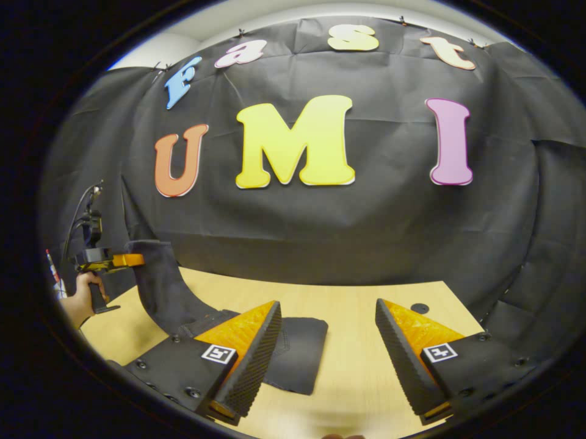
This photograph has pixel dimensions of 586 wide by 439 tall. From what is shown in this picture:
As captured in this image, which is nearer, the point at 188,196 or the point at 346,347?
the point at 346,347

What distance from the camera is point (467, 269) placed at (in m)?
0.475

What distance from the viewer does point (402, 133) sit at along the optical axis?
1.437 feet

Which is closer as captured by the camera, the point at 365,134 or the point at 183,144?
the point at 365,134

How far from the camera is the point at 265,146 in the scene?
0.544m

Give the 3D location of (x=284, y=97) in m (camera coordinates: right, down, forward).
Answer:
(-0.046, -0.436, 0.512)

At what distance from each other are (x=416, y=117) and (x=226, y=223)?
2.305ft

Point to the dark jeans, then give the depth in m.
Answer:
(298, 359), 0.308 m

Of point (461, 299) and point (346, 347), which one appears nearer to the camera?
point (346, 347)

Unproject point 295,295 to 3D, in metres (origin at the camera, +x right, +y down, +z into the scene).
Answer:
(0.001, 0.269, 0.575)

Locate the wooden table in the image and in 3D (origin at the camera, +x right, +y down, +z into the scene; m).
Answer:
[351, 299], at (0.166, 0.273, 0.522)

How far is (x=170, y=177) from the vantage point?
661mm

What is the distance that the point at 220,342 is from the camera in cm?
8.2

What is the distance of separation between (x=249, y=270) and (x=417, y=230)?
57.8 cm

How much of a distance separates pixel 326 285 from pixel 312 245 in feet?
0.574

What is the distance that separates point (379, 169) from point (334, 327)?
48.2cm

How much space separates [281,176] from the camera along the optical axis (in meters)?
0.546

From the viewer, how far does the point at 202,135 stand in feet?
1.949

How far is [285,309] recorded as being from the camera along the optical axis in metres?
0.504
